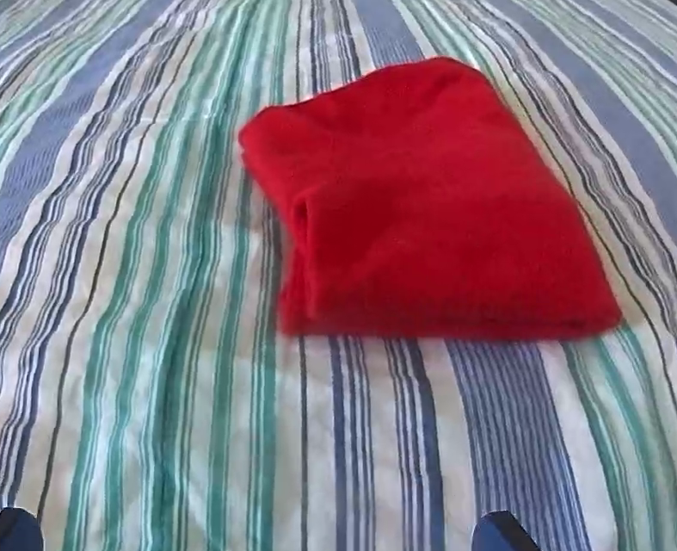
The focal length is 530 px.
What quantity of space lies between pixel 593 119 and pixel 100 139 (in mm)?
451

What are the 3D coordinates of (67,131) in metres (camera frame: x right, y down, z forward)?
(-0.240, -0.141, 0.430)

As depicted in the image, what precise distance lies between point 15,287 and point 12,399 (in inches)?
3.47

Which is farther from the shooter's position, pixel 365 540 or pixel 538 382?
pixel 538 382

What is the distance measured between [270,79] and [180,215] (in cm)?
21.0

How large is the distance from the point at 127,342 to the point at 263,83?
309mm

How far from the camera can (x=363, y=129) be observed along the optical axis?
40.8 cm

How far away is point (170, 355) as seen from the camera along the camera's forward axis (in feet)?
0.862

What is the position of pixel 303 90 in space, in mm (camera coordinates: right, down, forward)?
(-28, -171, 470)

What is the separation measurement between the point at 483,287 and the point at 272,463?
0.140 m

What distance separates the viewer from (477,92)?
406 millimetres

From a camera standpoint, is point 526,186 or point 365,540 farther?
point 526,186

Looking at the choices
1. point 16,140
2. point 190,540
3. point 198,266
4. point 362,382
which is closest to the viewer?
point 190,540

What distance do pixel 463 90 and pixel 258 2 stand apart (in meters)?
0.422

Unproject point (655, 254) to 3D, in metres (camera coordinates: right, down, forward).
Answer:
(0.230, -0.024, 0.336)

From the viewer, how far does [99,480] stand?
0.215 meters

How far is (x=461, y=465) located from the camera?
0.758 feet

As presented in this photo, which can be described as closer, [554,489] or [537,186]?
[554,489]

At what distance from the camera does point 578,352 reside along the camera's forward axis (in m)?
0.274

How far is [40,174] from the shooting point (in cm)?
39.0

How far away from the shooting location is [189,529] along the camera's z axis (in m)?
0.202

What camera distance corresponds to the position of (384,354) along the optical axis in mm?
271

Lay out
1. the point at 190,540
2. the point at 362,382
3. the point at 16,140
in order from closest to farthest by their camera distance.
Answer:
the point at 190,540, the point at 362,382, the point at 16,140
